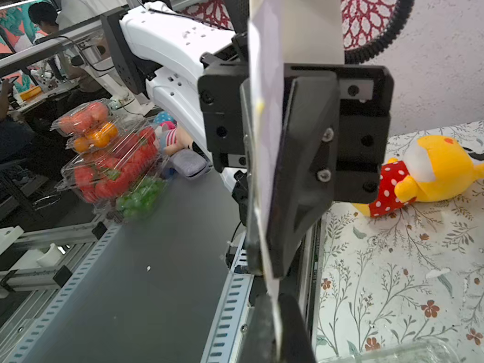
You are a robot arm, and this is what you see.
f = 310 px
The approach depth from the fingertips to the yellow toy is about 305 mm.
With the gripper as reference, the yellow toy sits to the right.
